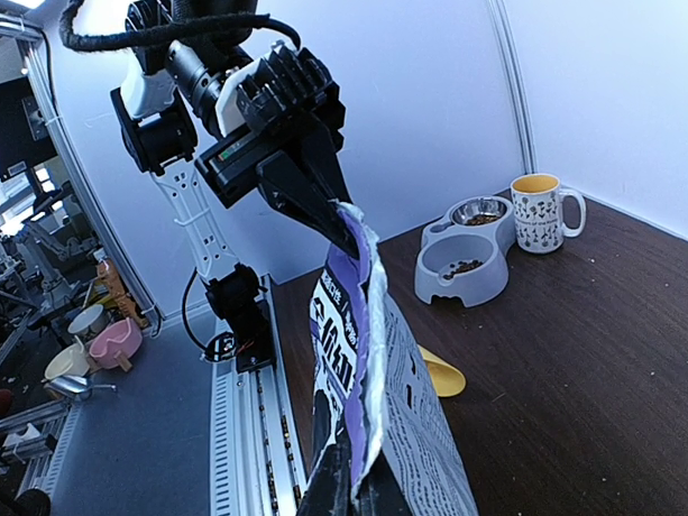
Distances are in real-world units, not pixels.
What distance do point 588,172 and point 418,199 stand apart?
410mm

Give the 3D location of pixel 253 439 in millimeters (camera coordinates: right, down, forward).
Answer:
(-122, 242, 461)

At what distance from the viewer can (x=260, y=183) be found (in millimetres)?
223

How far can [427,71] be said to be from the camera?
76.8 cm

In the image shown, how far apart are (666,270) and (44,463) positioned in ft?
3.707

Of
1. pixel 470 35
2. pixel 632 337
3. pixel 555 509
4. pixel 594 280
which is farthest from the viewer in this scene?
pixel 470 35

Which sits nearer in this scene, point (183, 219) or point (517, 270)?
point (183, 219)

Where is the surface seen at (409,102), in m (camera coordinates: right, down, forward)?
(0.143, -0.343, 0.787)

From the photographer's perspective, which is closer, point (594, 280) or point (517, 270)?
point (594, 280)

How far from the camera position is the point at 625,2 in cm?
42.4

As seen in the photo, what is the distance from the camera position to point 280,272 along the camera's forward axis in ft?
2.853

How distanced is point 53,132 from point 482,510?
937 mm

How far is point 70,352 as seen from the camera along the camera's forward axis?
709 mm

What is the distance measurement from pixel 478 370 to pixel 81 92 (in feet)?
2.840

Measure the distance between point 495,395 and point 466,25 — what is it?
79.0cm

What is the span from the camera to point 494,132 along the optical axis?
867mm

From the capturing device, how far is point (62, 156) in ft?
2.050

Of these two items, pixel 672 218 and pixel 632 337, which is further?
pixel 672 218

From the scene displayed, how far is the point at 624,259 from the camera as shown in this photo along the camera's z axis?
1.669 ft

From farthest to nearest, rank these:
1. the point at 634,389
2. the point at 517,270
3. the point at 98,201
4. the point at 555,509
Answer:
the point at 98,201, the point at 517,270, the point at 634,389, the point at 555,509

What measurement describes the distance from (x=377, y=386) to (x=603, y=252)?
0.629 m

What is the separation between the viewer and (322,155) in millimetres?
222

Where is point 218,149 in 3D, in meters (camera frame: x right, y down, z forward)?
(-0.074, -0.064, 0.211)
